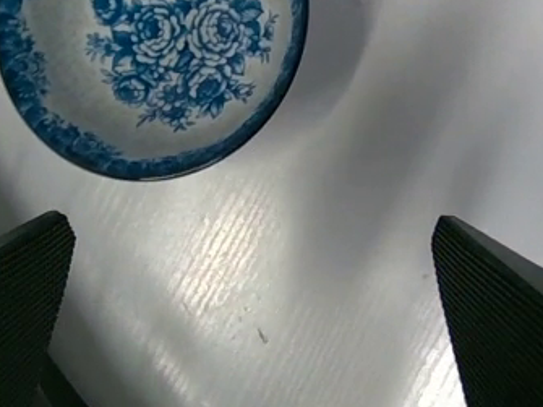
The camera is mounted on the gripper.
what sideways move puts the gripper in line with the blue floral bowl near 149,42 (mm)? 49 millimeters left
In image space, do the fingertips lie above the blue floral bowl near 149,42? no
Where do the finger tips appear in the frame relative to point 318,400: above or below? above
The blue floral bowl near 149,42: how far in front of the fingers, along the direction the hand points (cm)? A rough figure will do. 13 centimeters
